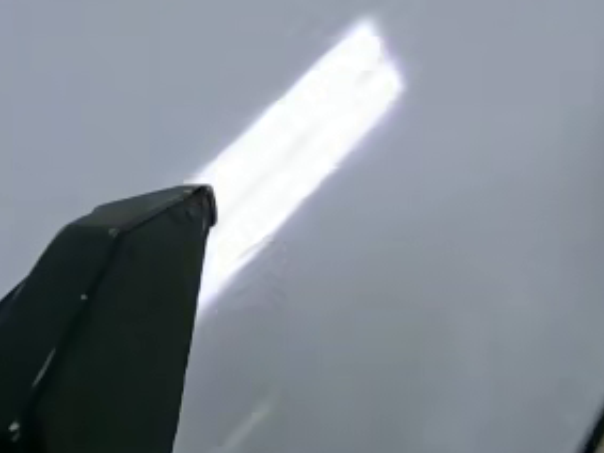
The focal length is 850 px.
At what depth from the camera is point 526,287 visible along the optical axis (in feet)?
0.721

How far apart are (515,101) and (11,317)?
0.637ft

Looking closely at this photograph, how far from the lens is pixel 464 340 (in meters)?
0.210

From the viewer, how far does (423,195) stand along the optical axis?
221mm

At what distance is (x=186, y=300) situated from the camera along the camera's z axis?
0.099 m

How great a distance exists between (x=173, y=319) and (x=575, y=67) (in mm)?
196

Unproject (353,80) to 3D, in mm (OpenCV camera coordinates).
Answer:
(14, -40, 227)

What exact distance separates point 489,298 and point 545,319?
1.6 centimetres

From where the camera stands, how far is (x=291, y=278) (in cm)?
20.3

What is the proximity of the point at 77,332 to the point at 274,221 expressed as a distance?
0.449 ft

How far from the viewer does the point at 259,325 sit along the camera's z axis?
197 mm

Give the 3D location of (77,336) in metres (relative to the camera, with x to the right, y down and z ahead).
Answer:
(-0.017, 0.009, 0.071)

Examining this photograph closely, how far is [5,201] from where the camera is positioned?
19.1 cm

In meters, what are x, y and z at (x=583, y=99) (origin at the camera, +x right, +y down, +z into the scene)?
(0.087, -0.039, 0.249)

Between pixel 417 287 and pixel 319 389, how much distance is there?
36 millimetres

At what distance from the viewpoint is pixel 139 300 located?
0.271 ft

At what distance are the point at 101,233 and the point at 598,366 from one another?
169 mm

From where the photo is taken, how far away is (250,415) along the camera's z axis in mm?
190
